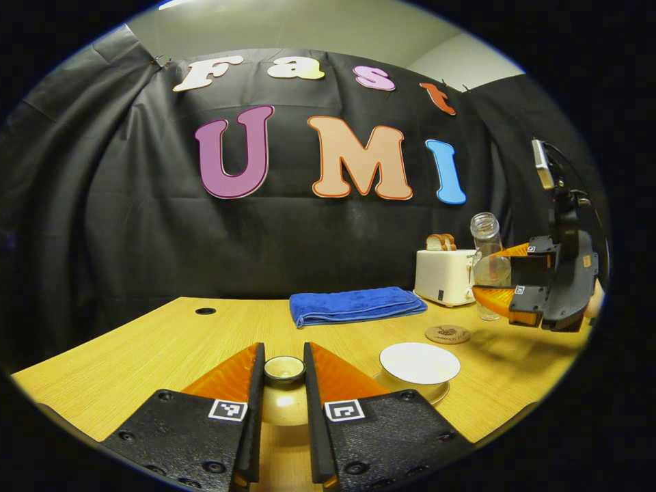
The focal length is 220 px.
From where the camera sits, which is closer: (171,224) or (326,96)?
(171,224)

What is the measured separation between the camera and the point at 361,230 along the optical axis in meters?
0.68

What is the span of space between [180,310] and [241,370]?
0.50 meters

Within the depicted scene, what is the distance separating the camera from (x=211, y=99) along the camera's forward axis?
0.55 meters

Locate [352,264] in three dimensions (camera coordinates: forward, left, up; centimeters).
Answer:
(67.9, -7.7, -6.6)

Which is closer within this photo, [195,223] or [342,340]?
[342,340]

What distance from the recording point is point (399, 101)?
0.69m

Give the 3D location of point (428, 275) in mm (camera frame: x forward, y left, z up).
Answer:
(634, -319, -101)

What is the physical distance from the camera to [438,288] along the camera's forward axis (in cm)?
56.8

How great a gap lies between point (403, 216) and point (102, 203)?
3.153 feet

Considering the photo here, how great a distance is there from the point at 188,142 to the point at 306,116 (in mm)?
417

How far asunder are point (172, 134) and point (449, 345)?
0.99 metres

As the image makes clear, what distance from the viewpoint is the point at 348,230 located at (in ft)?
2.20

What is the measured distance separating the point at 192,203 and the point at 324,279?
1.641ft

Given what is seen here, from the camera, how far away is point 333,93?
645mm

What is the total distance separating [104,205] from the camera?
0.37 m

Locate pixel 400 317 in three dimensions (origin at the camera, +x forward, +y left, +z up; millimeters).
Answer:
(497, -185, -195)

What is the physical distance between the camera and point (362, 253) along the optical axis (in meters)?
0.68

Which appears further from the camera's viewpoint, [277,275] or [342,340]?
[277,275]

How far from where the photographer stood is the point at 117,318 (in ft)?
1.32

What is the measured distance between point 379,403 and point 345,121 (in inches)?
31.89
